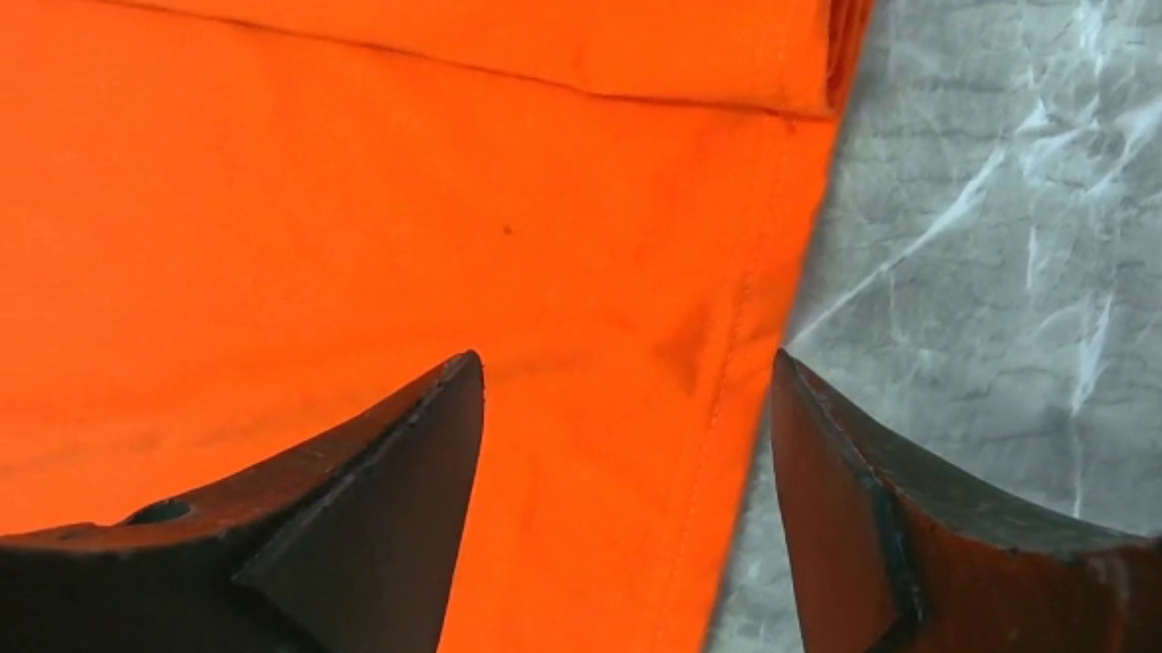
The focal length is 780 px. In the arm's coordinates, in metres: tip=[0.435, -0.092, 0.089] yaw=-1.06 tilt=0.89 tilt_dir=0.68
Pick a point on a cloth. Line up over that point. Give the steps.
Cloth: pixel (359, 114)
Going straight down, the gripper lands at: (687, 343)
Offset right in the picture ≈ -0.103 m
Offset up in the picture ≈ 0.069 m
Picture right, in the arm's axes = (cos(yaw), sin(yaw)) = (cos(-1.06), sin(-1.06)) = (0.489, -0.872)
Picture up, in the arm's axes = (-sin(yaw), cos(yaw)) = (0.872, 0.489)
Move = offset right * picture right + offset up * picture up = -0.103 * (0.489, -0.872) + 0.069 * (0.872, 0.489) = (0.010, 0.124) m
Goal = tip + move = (0.435, -0.092) + (0.010, 0.124) = (0.445, 0.032) m
Length of the move = sqrt(0.010^2 + 0.124^2) = 0.124 m
Already lined up (within 0.02 m)? 0.124 >= 0.02, so no
